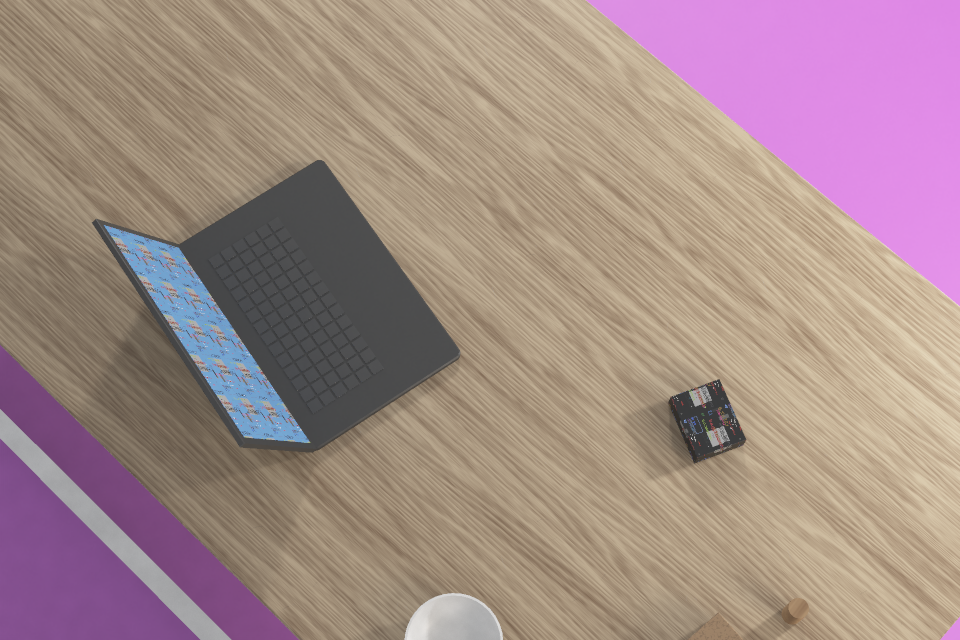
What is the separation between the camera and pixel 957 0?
3.108m

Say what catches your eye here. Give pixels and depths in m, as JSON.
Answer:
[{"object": "box", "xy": [707, 421], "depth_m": 2.166}, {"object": "laptop", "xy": [288, 313], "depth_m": 2.229}]

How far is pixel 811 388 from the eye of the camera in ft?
7.261

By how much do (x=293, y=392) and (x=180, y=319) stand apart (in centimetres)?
20.3

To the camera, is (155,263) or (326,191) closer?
(155,263)

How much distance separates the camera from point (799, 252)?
2.278 metres

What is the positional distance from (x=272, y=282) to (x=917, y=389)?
34.39 inches

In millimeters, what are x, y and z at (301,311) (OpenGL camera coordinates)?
(-239, 11, -2230)

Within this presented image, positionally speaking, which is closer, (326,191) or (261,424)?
(261,424)

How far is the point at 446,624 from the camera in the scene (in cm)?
210.2

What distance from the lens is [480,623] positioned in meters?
2.096

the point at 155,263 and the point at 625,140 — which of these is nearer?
the point at 155,263

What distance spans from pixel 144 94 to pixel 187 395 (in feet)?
1.481

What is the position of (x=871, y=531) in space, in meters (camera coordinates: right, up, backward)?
(0.505, -0.273, -2.150)

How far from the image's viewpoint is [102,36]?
2380mm

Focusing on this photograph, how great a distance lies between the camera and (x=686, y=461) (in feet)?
7.148

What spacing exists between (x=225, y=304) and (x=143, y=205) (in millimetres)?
193

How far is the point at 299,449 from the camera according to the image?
212.3cm
